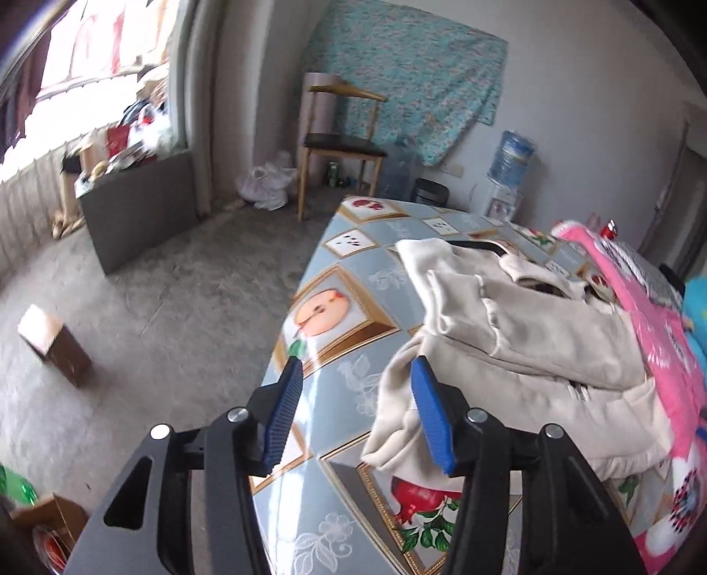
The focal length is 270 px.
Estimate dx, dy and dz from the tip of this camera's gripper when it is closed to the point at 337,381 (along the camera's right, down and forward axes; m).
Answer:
(-0.013, 0.036, 0.092)

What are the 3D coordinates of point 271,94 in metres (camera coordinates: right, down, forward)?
(-0.450, -1.123, 1.142)

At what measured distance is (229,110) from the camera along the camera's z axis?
43.05 inches

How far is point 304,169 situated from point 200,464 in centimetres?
127.2

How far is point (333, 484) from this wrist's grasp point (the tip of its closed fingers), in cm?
9.9

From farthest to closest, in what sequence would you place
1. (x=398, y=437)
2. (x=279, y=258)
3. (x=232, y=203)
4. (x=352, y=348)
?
(x=232, y=203), (x=279, y=258), (x=352, y=348), (x=398, y=437)

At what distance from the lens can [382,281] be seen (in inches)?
12.83

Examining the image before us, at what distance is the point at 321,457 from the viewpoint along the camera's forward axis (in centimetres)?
17.3

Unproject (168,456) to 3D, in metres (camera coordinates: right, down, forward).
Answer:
(-0.052, 0.045, 0.053)

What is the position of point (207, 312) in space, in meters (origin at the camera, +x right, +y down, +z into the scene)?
(-0.486, 0.048, 0.814)

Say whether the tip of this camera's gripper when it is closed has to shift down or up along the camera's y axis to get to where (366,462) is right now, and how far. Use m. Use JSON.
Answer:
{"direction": "down", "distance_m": 0.085}

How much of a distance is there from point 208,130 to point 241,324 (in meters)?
1.056

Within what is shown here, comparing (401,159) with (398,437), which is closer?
(398,437)

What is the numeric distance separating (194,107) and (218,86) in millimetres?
300

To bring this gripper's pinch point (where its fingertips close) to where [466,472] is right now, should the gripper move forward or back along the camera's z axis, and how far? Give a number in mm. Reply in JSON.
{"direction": "back", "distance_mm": 71}

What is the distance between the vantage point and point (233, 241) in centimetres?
111.6

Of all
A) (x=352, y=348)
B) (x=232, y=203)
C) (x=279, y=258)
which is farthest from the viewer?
(x=232, y=203)

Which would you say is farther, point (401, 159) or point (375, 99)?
point (401, 159)

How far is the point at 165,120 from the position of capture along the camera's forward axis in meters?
0.795

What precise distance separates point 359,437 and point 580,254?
0.727 m

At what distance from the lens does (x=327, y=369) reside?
0.766 feet

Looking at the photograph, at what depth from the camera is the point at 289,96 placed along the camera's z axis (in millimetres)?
1294

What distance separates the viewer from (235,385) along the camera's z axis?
0.659 metres

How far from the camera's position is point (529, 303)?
1.074 feet

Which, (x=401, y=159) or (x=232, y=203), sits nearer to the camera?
(x=232, y=203)

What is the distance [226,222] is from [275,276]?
49.4 cm

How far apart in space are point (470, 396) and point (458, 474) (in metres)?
0.158
